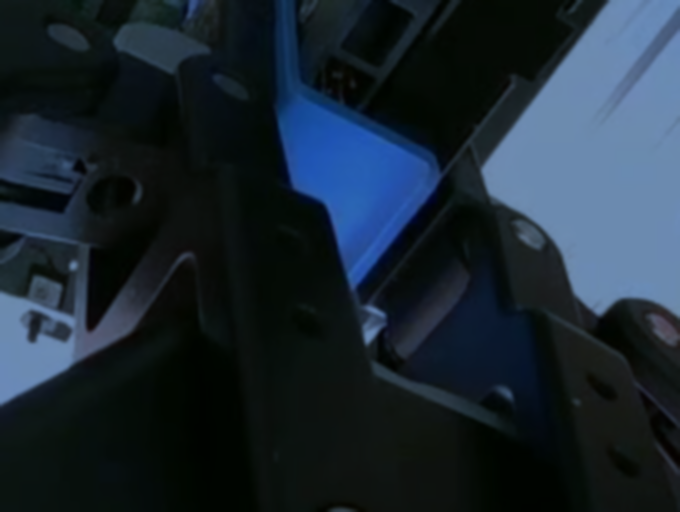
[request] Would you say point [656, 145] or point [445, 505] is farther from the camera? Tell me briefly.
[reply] The farther one is point [656, 145].
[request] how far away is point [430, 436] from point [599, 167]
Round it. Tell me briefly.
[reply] My estimate is 18 inches.
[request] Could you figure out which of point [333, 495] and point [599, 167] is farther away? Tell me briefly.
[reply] Probably point [599, 167].
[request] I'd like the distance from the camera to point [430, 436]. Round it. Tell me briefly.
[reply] I'd say 4 inches.
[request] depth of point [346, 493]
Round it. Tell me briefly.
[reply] Estimated at 3 inches.
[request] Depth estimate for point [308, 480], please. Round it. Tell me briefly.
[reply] Approximately 3 inches.
